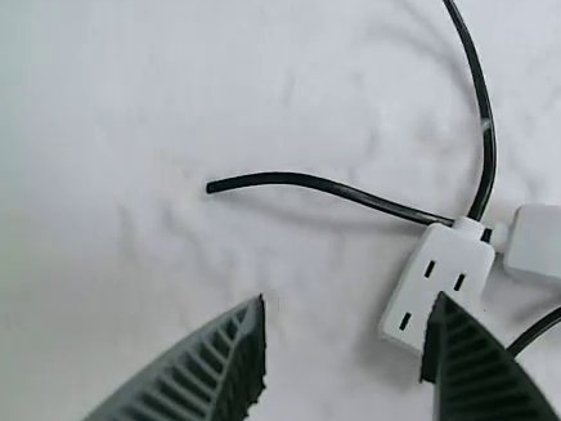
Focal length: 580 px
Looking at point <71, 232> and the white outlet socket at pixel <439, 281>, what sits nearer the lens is the white outlet socket at pixel <439, 281>.
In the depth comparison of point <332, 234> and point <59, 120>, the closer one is point <332, 234>.
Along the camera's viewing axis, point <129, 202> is 10.7 inches out.
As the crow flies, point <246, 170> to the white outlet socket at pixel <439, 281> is 3.9 inches.
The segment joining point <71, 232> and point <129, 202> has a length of 1.2 inches.
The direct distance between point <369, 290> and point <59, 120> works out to 6.7 inches.
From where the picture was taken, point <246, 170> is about 10.4 inches away.
